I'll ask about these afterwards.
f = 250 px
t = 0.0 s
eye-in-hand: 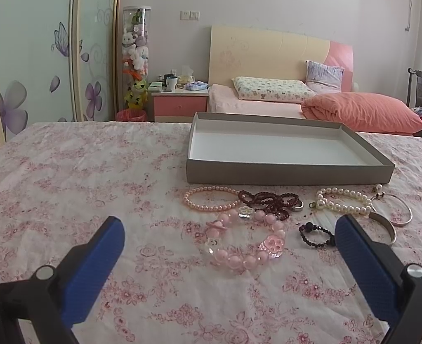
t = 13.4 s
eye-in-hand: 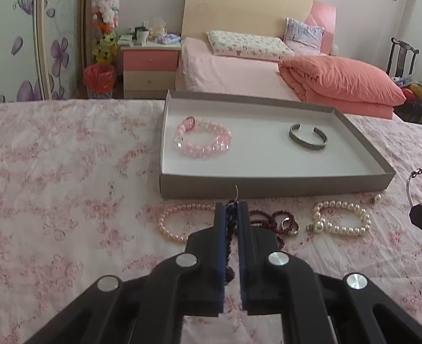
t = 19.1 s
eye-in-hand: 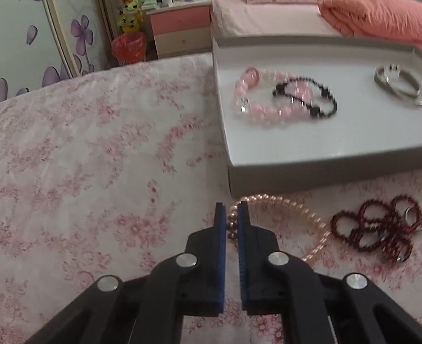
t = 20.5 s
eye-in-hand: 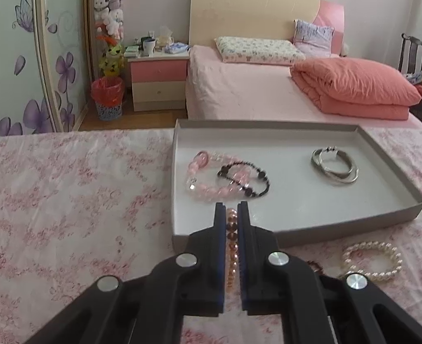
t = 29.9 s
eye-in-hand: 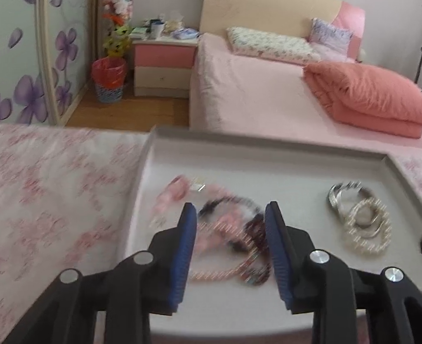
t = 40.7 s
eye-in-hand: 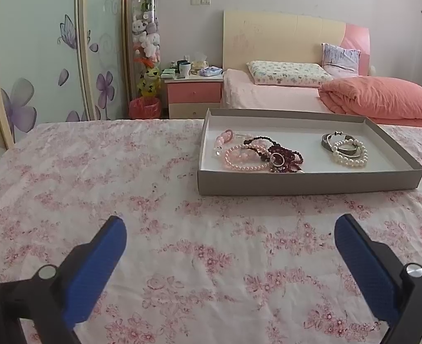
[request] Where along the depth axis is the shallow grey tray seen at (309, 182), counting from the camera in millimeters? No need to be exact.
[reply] About 287 mm
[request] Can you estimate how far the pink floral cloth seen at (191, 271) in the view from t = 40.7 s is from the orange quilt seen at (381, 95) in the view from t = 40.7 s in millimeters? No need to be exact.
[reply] About 1363 mm
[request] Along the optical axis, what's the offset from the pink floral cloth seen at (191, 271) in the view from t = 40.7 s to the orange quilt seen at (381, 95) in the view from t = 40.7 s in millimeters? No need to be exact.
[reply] About 874 mm
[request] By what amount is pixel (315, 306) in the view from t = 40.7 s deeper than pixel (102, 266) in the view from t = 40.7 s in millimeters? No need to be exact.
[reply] About 92 mm
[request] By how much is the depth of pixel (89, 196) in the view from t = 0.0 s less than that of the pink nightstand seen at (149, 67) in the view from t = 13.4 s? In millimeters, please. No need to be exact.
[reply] 1525 mm
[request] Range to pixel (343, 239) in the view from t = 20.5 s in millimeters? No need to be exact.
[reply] About 258 mm
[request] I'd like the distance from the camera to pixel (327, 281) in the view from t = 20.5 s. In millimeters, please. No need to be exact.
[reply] About 67 mm
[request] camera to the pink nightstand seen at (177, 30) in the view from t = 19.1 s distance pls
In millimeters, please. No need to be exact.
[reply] About 1641 mm
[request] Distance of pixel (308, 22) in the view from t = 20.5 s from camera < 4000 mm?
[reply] Yep
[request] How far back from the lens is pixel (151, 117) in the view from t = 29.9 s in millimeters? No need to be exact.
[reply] About 1678 mm
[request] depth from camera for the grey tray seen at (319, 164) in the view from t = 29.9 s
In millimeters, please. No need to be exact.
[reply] About 306 mm
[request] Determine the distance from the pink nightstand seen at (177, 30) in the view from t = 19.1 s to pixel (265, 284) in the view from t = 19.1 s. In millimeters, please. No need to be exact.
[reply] About 1917 mm
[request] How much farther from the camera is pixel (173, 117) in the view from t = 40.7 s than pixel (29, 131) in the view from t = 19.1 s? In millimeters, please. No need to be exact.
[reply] 1835 mm
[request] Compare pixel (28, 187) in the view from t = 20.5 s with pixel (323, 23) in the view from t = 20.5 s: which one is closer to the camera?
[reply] Pixel (28, 187) in the view from t = 20.5 s
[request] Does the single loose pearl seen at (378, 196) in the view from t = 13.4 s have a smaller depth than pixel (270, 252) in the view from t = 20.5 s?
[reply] Nope
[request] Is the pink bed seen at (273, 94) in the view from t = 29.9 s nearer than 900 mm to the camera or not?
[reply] Nope
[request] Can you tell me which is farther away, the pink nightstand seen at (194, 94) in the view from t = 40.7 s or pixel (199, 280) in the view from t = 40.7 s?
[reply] The pink nightstand seen at (194, 94) in the view from t = 40.7 s
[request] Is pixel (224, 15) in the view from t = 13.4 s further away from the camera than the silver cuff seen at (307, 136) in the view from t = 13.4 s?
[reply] Yep
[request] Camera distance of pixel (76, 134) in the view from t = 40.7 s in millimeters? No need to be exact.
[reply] About 455 mm
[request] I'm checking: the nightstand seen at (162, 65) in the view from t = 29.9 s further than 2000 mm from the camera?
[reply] Nope
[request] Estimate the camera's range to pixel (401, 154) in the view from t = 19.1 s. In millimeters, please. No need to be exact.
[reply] About 149 mm
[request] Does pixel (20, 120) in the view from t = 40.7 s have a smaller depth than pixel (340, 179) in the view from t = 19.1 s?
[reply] Nope
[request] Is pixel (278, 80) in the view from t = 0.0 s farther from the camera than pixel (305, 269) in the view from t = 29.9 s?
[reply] Yep
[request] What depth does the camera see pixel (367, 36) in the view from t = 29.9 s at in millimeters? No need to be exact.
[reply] About 1925 mm
